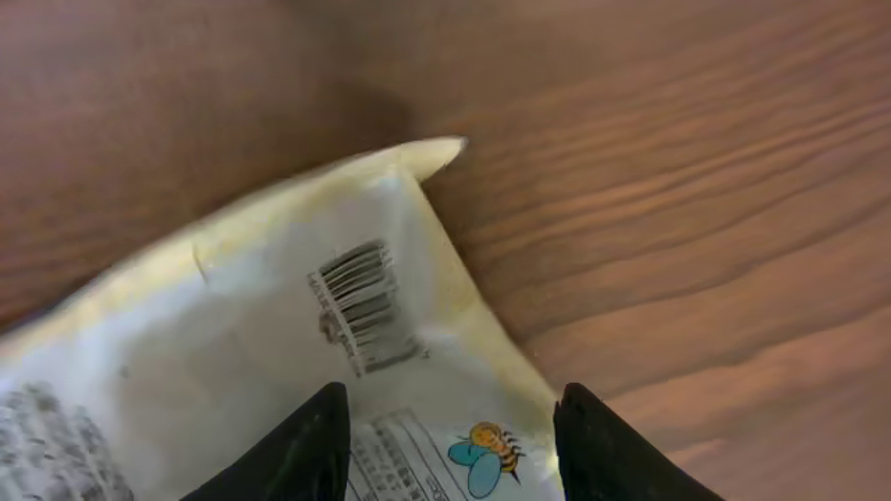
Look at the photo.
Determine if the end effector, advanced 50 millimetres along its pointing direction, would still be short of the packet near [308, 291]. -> No.
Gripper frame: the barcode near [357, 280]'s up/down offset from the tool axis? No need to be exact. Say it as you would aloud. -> Up by ten millimetres.
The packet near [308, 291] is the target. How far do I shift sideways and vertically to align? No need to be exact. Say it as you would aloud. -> Left by thirty-eight millimetres, then up by seven millimetres.
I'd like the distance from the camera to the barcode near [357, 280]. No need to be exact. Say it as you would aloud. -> One hundred twenty-six millimetres.
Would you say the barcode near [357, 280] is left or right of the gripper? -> Left.
